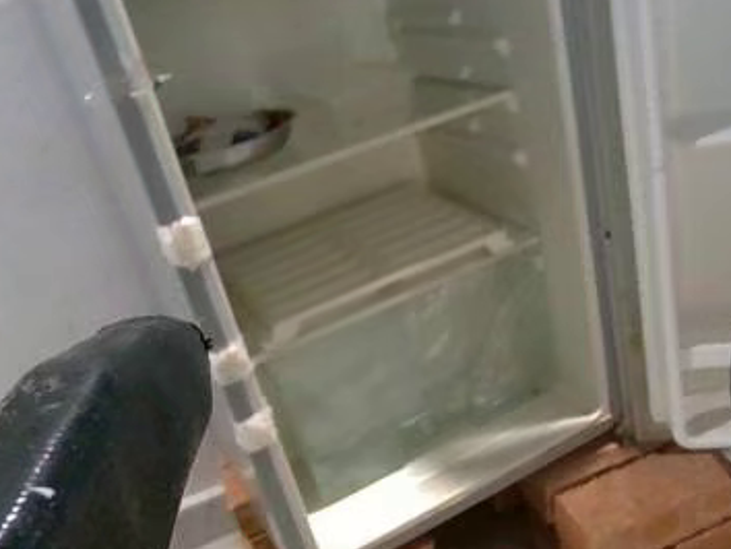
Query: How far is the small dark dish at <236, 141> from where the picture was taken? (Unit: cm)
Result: roughly 88.7 centimetres
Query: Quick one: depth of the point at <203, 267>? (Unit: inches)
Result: roughly 29.3 inches
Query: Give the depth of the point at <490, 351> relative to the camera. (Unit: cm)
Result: roughly 102.6 centimetres
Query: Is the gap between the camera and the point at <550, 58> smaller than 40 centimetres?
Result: no
